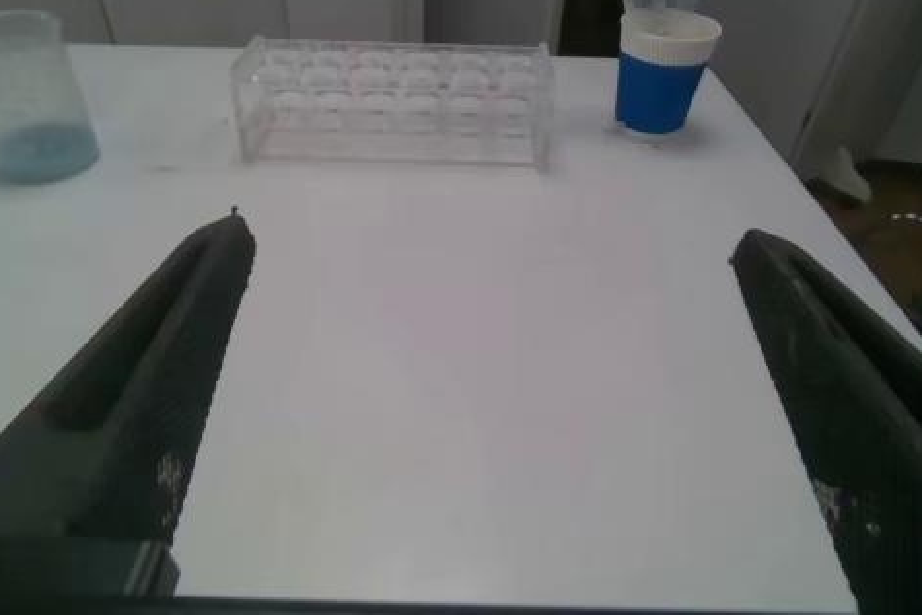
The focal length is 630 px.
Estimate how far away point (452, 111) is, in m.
0.474
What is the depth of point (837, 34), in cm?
139.5
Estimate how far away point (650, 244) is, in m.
0.418
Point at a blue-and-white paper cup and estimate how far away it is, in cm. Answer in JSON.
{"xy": [668, 41], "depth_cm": 47.3}
